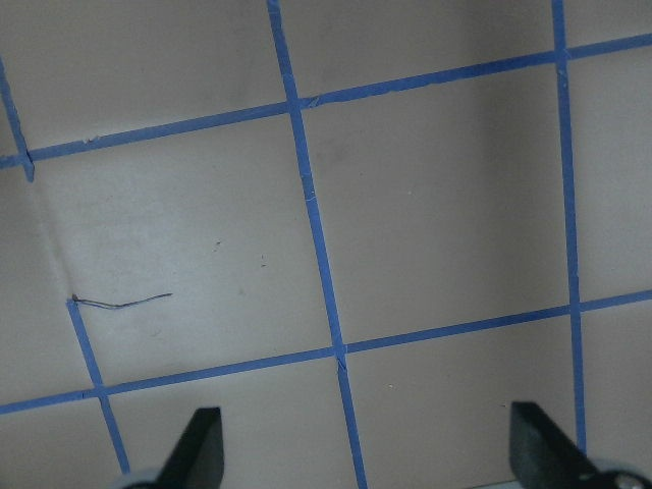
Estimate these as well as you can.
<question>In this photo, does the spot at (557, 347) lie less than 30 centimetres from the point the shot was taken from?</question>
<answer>no</answer>
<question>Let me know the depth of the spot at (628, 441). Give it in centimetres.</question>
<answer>51.5 centimetres.</answer>
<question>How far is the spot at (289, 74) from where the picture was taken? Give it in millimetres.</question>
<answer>Somewhere near 415 millimetres.</answer>
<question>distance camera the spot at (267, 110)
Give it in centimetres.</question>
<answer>It's roughly 42.2 centimetres from the lens.</answer>
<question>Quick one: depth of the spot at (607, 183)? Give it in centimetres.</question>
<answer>Approximately 44.5 centimetres.</answer>
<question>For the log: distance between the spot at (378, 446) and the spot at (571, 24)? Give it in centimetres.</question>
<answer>44.9 centimetres or so.</answer>
